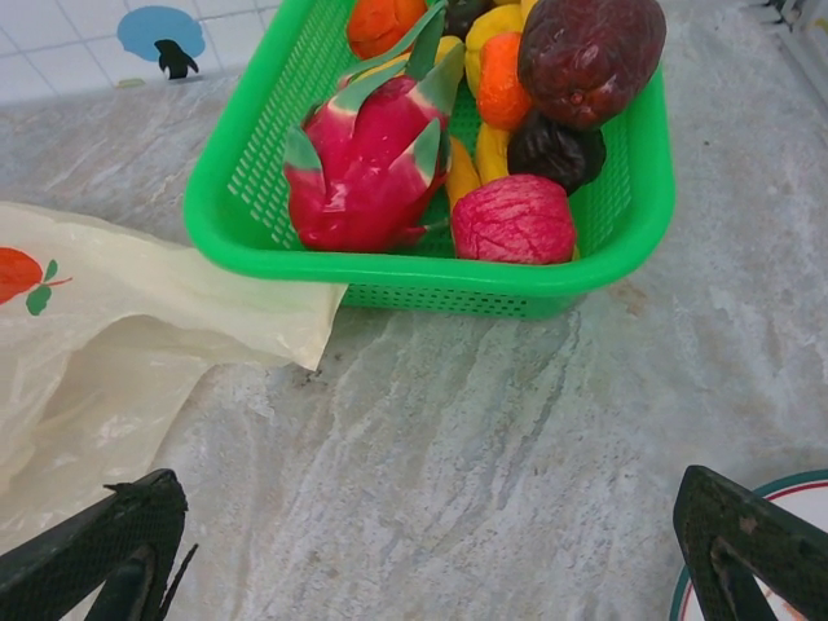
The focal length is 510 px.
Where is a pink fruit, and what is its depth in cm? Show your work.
Pixel: (515, 219)
Opposite edges: (452, 219), (572, 219)
Apparent size = 572 - 452 = 120 px
Actual size ≈ 6.3 cm
Distance from the camera = focal length × actual size / apparent size = 510 × 6.3 / 120 = 26.8 cm
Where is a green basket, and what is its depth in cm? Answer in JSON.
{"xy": [237, 220], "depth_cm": 30.9}
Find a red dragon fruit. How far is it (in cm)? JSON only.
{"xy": [366, 155], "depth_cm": 28.5}
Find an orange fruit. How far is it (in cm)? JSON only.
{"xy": [505, 102], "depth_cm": 32.1}
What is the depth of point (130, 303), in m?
0.301
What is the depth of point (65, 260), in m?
0.321
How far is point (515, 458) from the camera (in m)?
0.284
